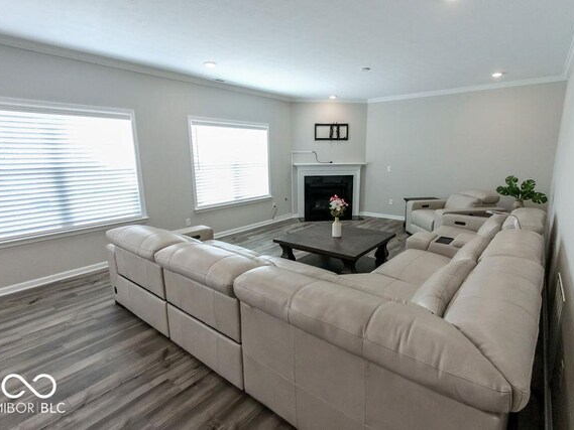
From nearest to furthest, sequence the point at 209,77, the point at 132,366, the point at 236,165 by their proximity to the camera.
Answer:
the point at 132,366 → the point at 209,77 → the point at 236,165

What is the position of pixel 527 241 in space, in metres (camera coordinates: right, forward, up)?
(1.58, 1.88, -0.17)

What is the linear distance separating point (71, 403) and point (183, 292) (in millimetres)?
868

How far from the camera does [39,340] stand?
2369 millimetres

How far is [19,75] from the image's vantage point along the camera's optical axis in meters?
3.03

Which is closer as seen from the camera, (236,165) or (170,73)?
(170,73)

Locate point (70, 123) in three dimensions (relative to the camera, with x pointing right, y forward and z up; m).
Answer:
(-2.47, 3.43, 1.05)

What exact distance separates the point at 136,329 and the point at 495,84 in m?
6.10

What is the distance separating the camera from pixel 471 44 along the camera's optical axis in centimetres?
304

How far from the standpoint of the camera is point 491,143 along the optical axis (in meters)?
5.03

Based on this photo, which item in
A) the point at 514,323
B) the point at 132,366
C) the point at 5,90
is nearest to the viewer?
the point at 514,323

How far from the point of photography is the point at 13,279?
3220mm

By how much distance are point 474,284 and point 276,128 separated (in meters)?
5.28

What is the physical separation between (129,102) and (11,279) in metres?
2.41

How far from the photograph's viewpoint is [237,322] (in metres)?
1.61

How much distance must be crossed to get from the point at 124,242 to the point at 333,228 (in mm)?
2246

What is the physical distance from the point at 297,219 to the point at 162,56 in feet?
13.1

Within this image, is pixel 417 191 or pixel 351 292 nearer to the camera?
pixel 351 292

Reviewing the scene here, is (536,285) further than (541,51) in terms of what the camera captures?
No

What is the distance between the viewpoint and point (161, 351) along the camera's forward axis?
7.15 feet

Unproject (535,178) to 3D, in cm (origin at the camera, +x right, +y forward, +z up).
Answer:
(409, 471, 60)

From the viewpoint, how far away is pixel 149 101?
4070 mm

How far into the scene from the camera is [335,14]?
2.40 m
